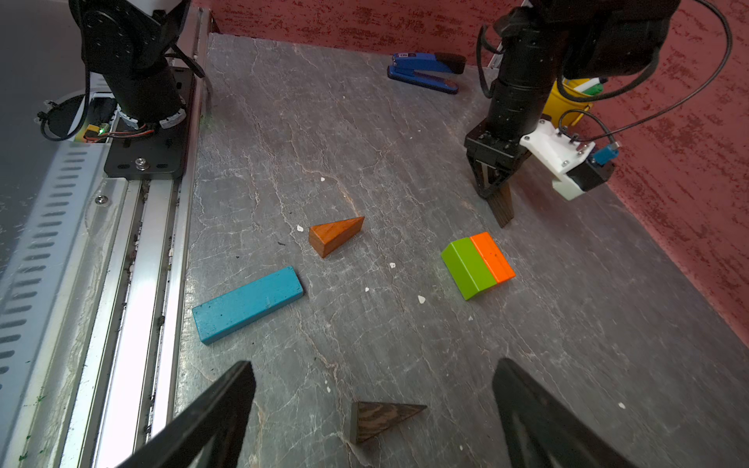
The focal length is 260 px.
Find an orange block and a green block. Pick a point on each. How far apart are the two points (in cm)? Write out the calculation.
Orange block: at (500, 268), depth ≈ 30.7 cm
Green block: at (472, 275), depth ≈ 29.4 cm
Gap across the image ≈ 3.9 cm
Depth gap = 30.7 - 29.4 = 1.3 cm
Distance = √(gap across the image² + depth gap²) = √(3.9² + 1.3²) = 4.1 cm
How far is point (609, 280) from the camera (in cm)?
38.1
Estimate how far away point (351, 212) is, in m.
0.34
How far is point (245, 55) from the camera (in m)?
0.46
